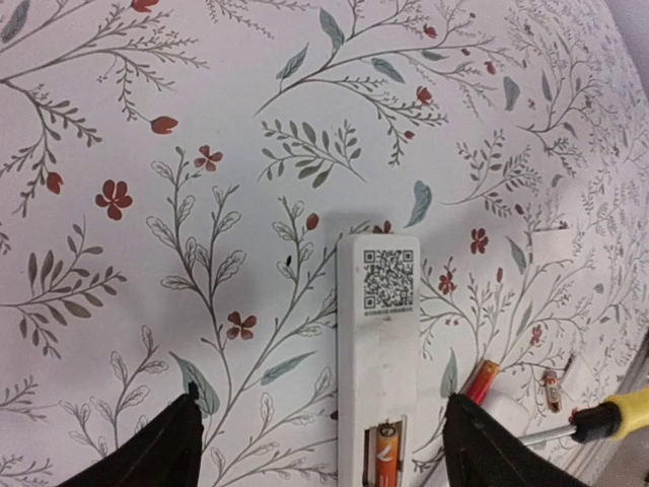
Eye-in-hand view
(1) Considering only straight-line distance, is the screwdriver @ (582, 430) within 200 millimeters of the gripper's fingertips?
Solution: yes
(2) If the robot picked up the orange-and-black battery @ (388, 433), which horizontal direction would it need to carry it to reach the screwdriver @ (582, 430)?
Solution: right
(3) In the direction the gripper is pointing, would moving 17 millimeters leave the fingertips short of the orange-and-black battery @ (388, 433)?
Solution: yes
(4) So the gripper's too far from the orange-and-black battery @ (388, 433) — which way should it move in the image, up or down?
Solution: down
